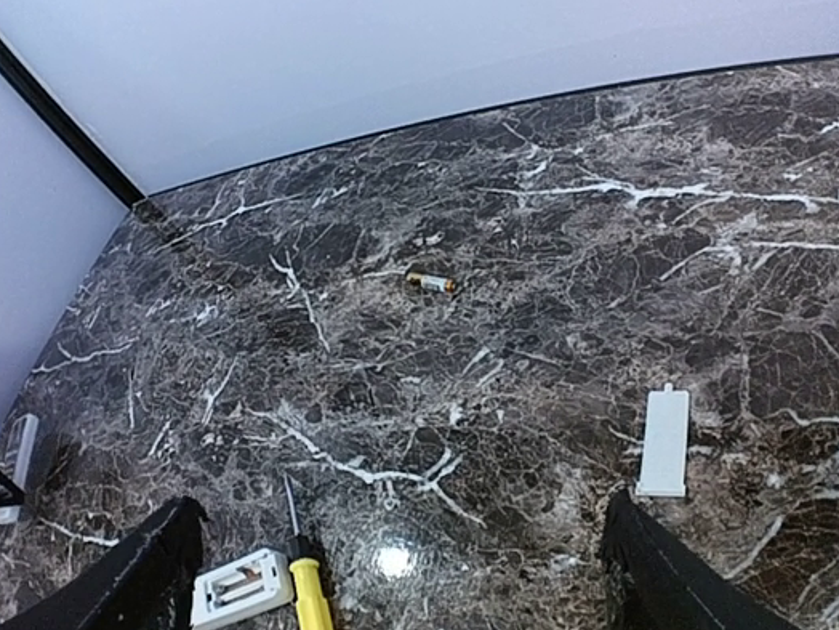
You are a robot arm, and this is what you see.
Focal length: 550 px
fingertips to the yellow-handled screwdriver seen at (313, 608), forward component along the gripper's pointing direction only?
The yellow-handled screwdriver seen at (313, 608) is 9.8 cm ahead.

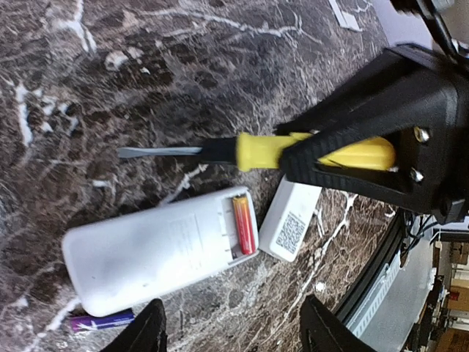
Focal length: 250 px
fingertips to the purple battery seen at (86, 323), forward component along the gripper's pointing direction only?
The purple battery seen at (86, 323) is 1.0 cm ahead.

